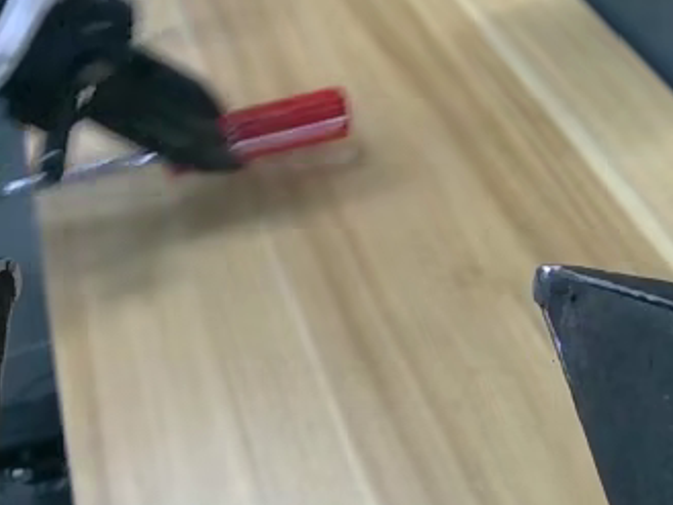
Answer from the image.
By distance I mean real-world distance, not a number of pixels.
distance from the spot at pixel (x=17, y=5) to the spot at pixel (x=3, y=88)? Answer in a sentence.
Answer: I get 3.4 cm.
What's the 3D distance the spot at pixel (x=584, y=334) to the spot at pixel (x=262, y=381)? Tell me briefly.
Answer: ~20.9 cm
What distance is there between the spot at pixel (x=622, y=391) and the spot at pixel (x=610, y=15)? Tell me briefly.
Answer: Straight line: 34.4 cm.
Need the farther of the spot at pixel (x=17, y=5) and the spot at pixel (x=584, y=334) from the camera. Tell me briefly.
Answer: Looks like the spot at pixel (x=17, y=5).
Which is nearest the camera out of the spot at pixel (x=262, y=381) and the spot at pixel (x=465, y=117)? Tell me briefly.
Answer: Closer: the spot at pixel (x=262, y=381)
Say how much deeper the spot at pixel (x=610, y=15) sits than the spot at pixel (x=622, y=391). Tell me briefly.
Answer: Roughly 30.4 cm.
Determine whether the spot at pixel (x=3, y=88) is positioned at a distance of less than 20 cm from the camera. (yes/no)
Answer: No.
